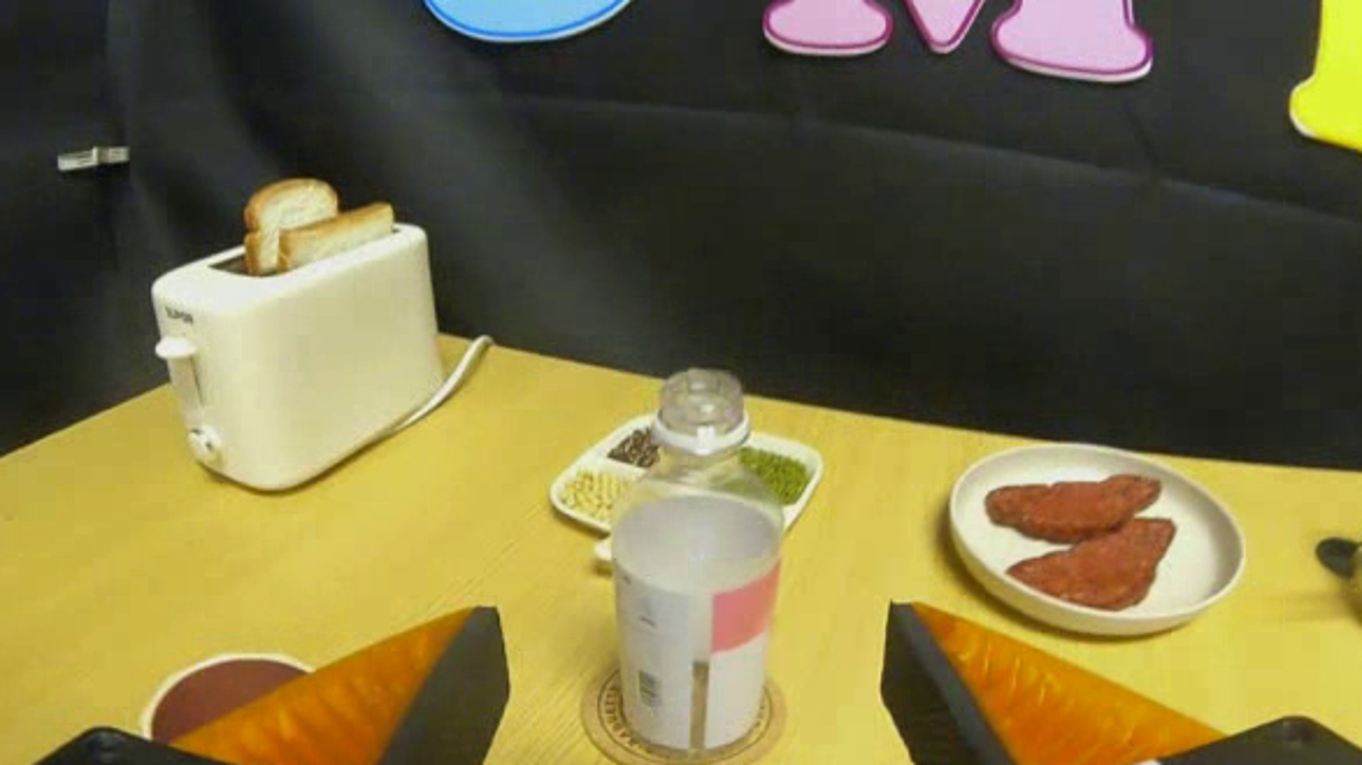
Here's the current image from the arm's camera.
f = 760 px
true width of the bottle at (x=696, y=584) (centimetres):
5
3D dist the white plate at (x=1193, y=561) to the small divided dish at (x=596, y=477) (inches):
16
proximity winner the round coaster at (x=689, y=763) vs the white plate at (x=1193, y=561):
round coaster
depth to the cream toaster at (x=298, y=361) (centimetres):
46
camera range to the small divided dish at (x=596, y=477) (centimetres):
50
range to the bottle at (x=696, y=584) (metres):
0.22
